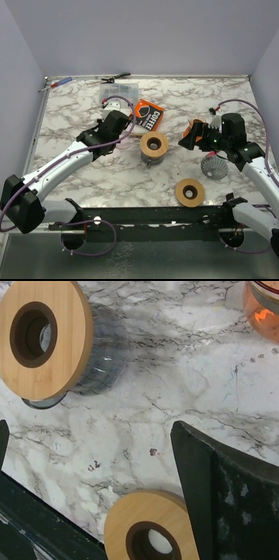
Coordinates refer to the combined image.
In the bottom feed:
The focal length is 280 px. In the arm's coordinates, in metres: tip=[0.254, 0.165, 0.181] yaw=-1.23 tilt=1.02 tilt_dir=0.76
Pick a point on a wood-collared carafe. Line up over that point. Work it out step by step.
Wood-collared carafe: at (44, 336)
Going straight down, the gripper lands at: (184, 411)
Offset right in the picture ≈ -0.111 m
Offset up in the picture ≈ 0.078 m
Picture right, in the arm's axes = (cos(yaw), sin(yaw)) = (cos(-1.23), sin(-1.23)) = (0.334, -0.942)
Picture up, in the arm's axes = (-sin(yaw), cos(yaw)) = (0.942, 0.334)
Move = offset right × picture right + offset up × picture up = -0.111 × (0.334, -0.942) + 0.078 × (0.942, 0.334) = (0.036, 0.131) m
Target = tip + move = (0.254, 0.165) + (0.036, 0.131) = (0.290, 0.296) m
Distance to move = √(0.036² + 0.131²) = 0.136 m
Lined up before moving (within 0.02 m)? 0.136 ≥ 0.02, so no
